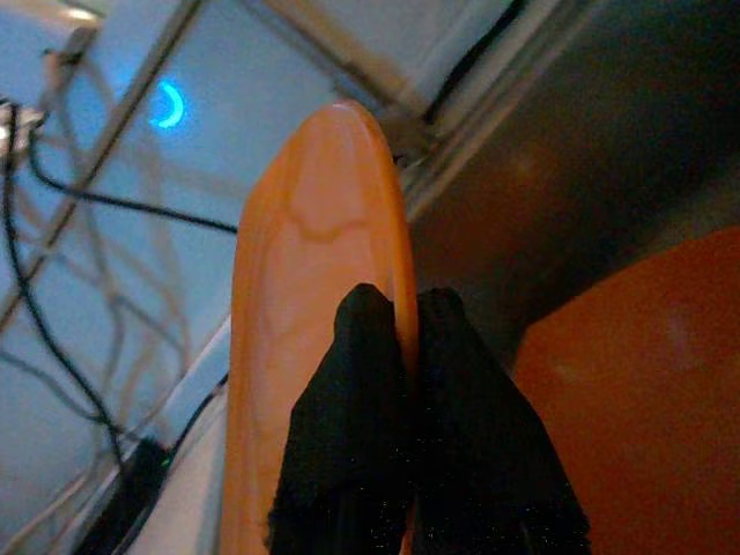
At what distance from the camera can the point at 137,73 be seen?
1.089 feet

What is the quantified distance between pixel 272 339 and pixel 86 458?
0.406 metres

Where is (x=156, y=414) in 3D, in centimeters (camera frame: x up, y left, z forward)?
(-14.4, 21.5, 46.5)

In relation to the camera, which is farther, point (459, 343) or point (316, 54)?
point (316, 54)

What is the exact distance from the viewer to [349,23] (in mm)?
360

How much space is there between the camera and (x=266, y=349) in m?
0.204

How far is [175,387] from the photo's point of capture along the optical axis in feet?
1.515

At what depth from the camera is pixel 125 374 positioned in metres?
0.444

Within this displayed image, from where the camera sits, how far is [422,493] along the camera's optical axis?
65 mm

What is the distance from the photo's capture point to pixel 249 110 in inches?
14.51

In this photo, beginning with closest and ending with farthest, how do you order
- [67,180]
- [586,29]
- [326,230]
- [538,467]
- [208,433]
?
1. [538,467]
2. [326,230]
3. [586,29]
4. [67,180]
5. [208,433]

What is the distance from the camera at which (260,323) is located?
0.709 ft

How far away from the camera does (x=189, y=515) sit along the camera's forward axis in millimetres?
351

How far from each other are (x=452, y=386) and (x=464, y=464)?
0.43 inches

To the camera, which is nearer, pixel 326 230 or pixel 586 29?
pixel 326 230

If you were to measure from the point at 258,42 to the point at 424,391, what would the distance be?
0.352 meters

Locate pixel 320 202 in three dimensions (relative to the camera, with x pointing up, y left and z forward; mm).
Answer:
(26, 17, 170)

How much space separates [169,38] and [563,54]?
277 millimetres

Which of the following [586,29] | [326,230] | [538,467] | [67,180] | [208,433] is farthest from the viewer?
[208,433]

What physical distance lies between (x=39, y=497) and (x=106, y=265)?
0.286 metres

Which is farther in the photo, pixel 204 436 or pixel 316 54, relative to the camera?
pixel 204 436

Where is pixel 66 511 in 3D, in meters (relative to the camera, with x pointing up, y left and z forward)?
(-0.258, 0.326, 0.495)
